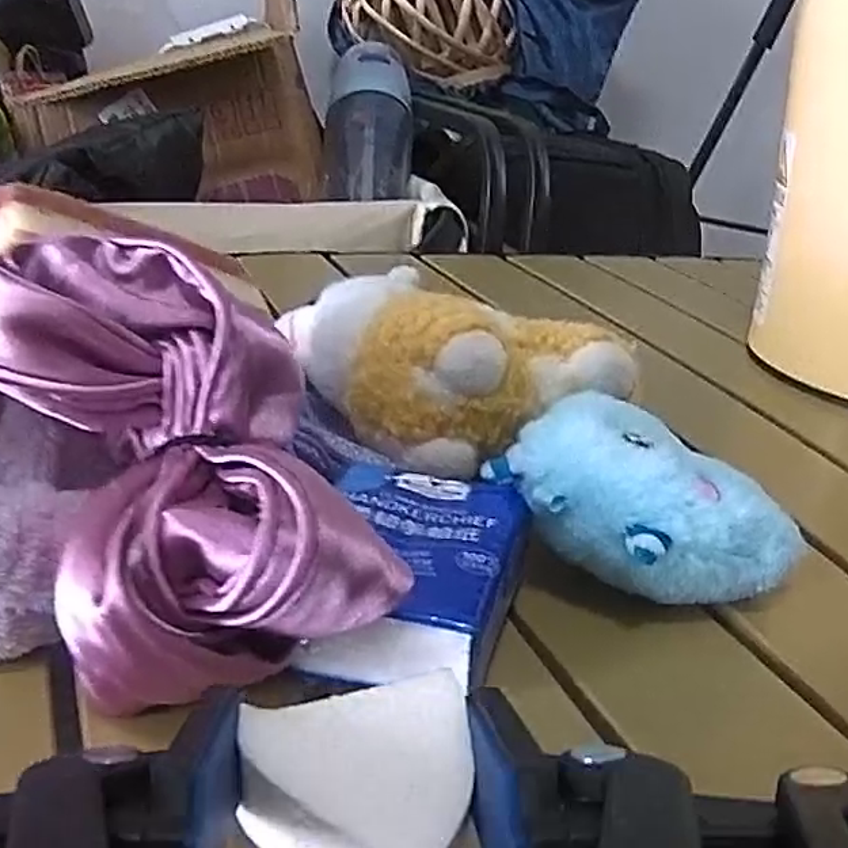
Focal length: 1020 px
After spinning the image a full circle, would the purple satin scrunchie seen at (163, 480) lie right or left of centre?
left

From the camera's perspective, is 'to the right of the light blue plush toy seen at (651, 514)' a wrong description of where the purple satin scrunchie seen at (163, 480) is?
yes

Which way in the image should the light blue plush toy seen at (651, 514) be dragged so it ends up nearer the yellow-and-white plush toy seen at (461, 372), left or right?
left

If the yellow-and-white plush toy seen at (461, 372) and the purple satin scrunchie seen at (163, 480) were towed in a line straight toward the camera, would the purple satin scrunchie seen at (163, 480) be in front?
yes

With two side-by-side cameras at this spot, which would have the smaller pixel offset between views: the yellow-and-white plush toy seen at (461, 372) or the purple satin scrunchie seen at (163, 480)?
the yellow-and-white plush toy

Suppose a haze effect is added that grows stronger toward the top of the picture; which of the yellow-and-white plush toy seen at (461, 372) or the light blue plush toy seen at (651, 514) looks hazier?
the yellow-and-white plush toy

